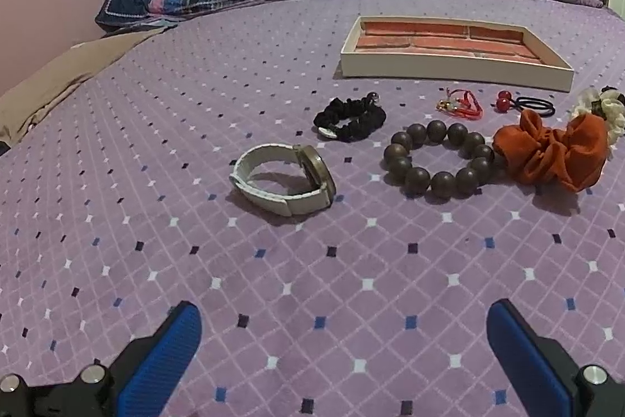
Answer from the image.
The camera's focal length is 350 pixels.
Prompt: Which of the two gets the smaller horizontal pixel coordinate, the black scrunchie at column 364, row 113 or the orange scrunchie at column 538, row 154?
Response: The black scrunchie

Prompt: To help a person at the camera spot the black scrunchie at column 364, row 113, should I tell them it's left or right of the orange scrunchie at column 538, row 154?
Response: Left

